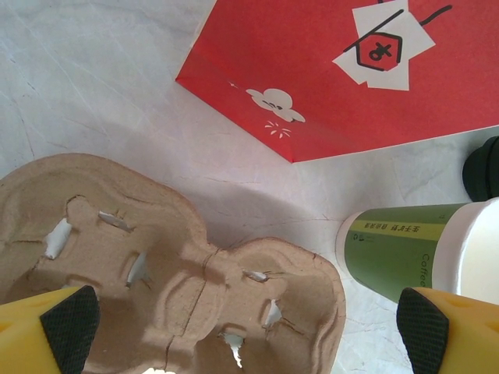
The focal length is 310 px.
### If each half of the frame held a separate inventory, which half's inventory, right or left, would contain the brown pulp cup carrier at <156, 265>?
left

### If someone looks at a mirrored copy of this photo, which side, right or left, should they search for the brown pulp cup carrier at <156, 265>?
right

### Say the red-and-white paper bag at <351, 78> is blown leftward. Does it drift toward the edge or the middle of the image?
the middle

